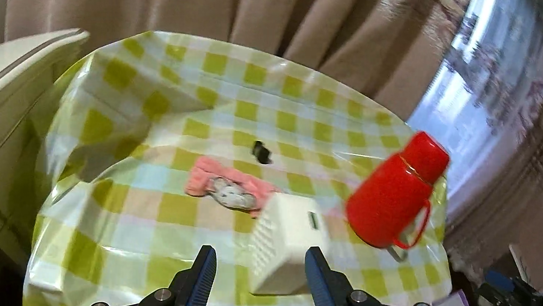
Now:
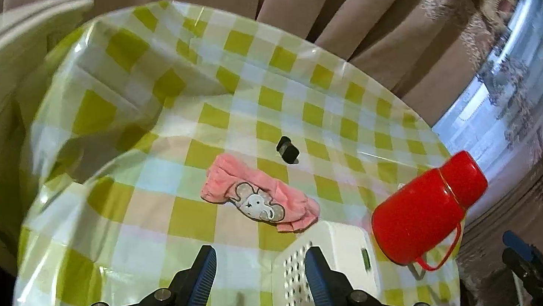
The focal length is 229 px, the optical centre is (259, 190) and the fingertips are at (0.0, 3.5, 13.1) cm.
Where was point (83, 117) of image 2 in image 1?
[88, 129]
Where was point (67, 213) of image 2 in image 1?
[75, 204]
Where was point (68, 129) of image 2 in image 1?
[76, 138]
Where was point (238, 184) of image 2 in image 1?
[214, 179]
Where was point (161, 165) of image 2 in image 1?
[151, 169]
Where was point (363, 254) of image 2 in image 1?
[309, 215]
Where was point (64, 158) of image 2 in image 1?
[72, 162]
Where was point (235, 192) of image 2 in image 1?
[212, 186]
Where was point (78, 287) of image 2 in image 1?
[82, 261]
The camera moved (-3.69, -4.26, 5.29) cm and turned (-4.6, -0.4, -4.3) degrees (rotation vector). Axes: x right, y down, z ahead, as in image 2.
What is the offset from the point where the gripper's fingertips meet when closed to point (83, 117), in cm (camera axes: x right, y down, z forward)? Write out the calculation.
In image 1: (88, 129)
Lens distortion: too large to triangulate
Depth by eye ≈ 19.1 cm
Right of the camera ≈ -19.7 cm
Down from the camera ≈ -8.1 cm
From the fingertips = (right, down, depth) - fingertips = (-19.7, -8.1, 19.1) - (0.0, 3.5, 13.1) = (-19.7, -11.6, 6.0) cm
If I closed now, would that point be between the fingertips? no
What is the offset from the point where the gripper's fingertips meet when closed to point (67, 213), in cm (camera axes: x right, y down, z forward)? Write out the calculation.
In image 1: (75, 204)
Lens distortion: too large to triangulate
Depth by eye ≈ 17.6 cm
Right of the camera ≈ -20.0 cm
Down from the camera ≈ 2.5 cm
From the fingertips = (right, down, depth) - fingertips = (-20.0, 2.5, 17.6) - (0.0, 3.5, 13.1) = (-20.0, -1.0, 4.5) cm
If I closed now, would that point be between the fingertips? no
